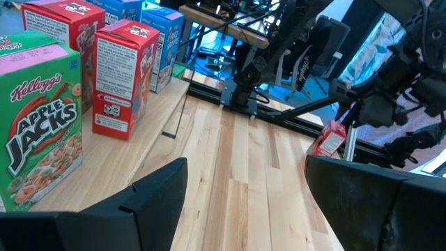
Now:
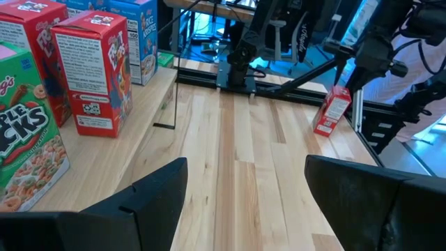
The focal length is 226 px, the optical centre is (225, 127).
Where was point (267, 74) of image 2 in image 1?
[269, 100]
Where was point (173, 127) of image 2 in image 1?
[174, 136]
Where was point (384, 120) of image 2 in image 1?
[372, 161]
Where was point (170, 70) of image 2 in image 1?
[183, 82]
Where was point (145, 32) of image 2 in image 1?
[169, 44]
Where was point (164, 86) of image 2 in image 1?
[176, 97]
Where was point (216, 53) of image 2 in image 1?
[219, 68]
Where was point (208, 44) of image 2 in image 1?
[213, 59]
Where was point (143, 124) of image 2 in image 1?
[153, 131]
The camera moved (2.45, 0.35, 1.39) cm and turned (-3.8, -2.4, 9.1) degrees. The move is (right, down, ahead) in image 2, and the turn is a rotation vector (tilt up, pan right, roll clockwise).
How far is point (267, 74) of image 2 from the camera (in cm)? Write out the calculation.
In image 1: (269, 100)
Lens distortion: small
Corrected for the turn = (269, 100) rotated by (3.8, 2.4, -9.1) degrees = (273, 77)
Disparity in x = 273 - 267 = 6 px, too small to triangulate
Estimated depth ~ 86.8 cm
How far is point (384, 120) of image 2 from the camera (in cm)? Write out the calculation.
In image 1: (372, 161)
Lens distortion: small
Corrected for the turn = (372, 161) rotated by (3.8, 2.4, -9.1) degrees = (388, 122)
Disparity in x = 388 - 384 = 4 px, too small to triangulate
Estimated depth ~ 77.8 cm
